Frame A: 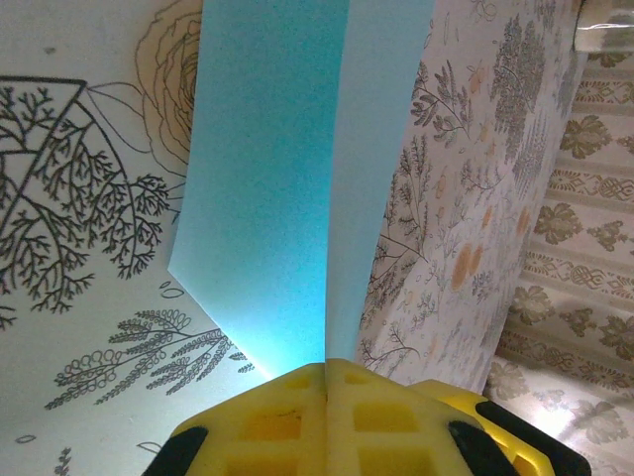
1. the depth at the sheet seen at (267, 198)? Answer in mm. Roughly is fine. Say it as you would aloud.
Eighty-eight millimetres
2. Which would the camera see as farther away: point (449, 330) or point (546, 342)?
Point (546, 342)
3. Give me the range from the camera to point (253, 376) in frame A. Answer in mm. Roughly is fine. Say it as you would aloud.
One hundred thirty millimetres
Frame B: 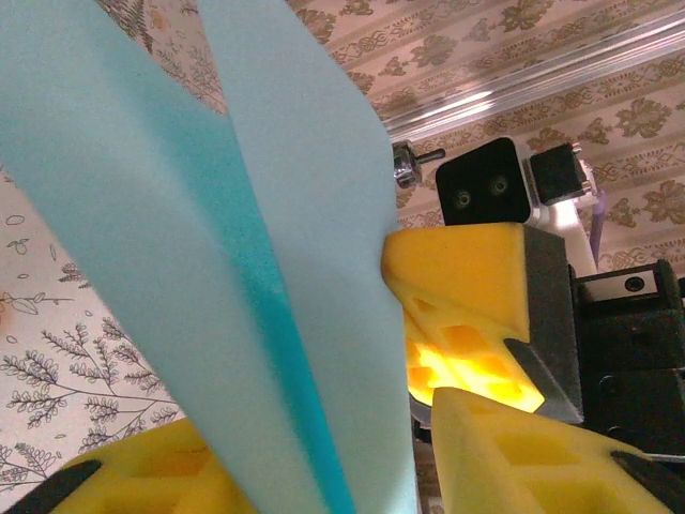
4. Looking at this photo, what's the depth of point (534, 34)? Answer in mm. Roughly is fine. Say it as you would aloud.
Six hundred thirty-three millimetres
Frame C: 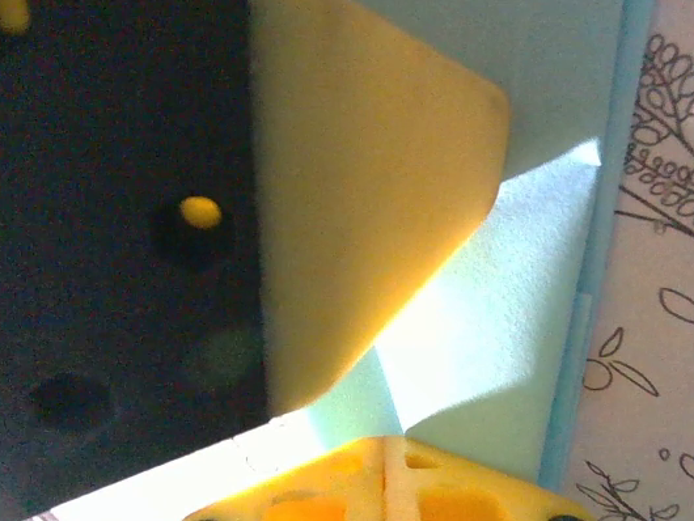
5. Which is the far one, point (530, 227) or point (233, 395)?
Point (530, 227)
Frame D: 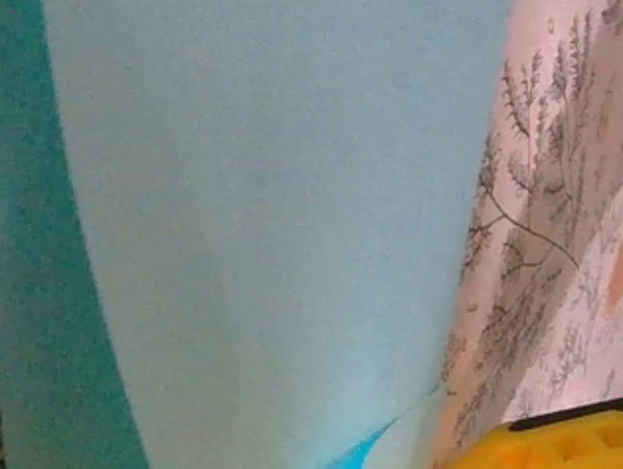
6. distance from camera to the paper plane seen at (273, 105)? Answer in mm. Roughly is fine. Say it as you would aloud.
Eighty-five millimetres
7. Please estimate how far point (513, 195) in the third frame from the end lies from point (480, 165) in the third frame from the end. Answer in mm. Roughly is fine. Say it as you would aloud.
Twenty-one millimetres
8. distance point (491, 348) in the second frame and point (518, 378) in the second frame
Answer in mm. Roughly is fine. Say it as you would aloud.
Twelve millimetres
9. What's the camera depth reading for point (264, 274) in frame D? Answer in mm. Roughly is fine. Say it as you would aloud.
Eighty-nine millimetres
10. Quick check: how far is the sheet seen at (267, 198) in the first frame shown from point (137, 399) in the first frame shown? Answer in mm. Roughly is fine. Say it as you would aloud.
Sixty millimetres
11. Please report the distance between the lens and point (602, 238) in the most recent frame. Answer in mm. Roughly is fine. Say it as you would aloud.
Two hundred fifty-nine millimetres
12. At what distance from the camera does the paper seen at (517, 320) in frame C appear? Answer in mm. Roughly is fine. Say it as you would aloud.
Seventy-two millimetres
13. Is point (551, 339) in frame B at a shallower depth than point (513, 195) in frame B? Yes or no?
Yes
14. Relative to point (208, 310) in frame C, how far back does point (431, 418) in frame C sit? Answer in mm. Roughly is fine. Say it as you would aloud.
Forty-eight millimetres
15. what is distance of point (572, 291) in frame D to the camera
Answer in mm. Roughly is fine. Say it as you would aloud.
Two hundred forty millimetres
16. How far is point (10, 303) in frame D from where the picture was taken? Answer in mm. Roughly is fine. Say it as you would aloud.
Sixty-three millimetres
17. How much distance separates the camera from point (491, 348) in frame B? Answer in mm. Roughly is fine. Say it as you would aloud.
One hundred six millimetres
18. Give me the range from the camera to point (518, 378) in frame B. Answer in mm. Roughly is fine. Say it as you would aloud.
One hundred nine millimetres
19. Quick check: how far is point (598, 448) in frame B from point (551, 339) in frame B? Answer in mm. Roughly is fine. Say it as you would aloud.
Forty-seven millimetres
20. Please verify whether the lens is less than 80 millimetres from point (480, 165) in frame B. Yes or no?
No
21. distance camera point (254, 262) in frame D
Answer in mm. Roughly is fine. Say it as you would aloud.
Eighty-seven millimetres
